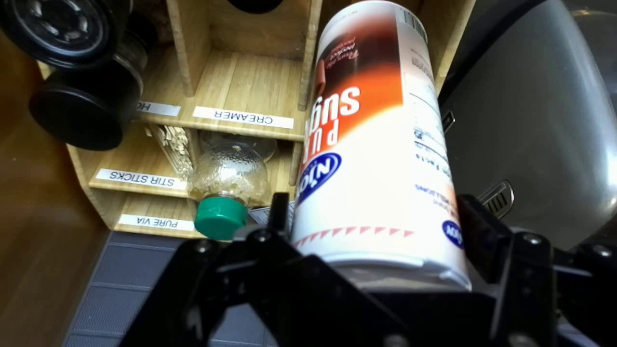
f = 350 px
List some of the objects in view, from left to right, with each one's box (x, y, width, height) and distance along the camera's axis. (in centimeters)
- black lidded jar: [0, 0, 132, 69]; 19.2 cm
- black lidded jar: [29, 13, 128, 138]; 22.4 cm
- wooden coffee organizer: [67, 0, 408, 238]; 33.3 cm
- clear bottle green cap: [194, 197, 54, 43]; 26.6 cm

